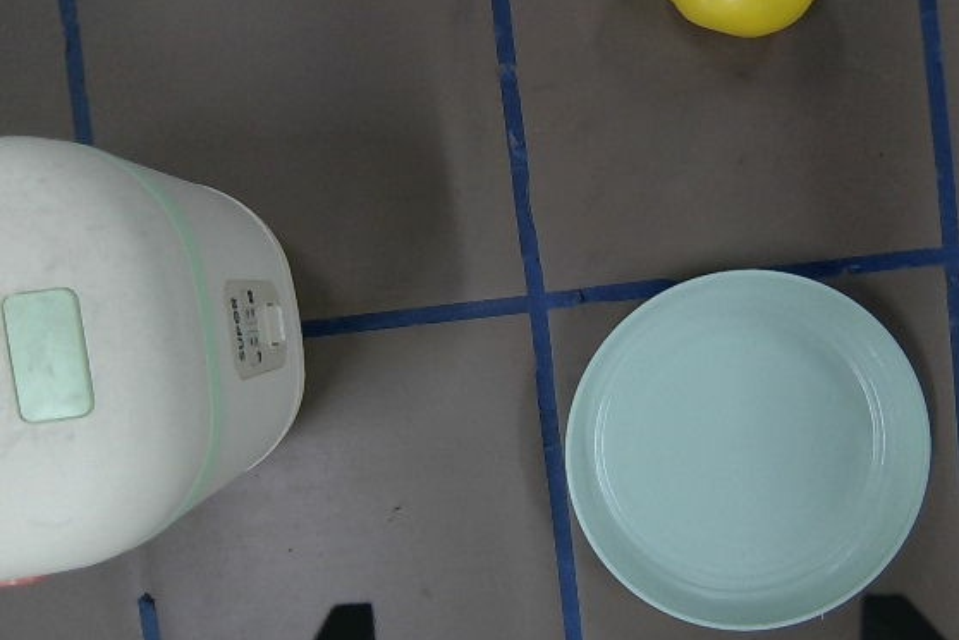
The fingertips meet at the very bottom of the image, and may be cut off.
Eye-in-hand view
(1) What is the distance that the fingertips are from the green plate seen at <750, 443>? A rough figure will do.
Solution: approximately 12 in
